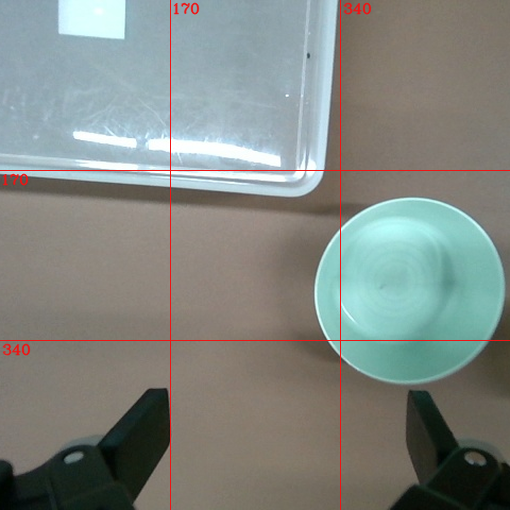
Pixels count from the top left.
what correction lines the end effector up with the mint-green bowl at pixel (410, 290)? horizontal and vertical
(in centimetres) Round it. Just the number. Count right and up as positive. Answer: 8, 3
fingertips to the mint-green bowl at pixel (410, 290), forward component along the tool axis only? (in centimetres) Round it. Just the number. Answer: 14
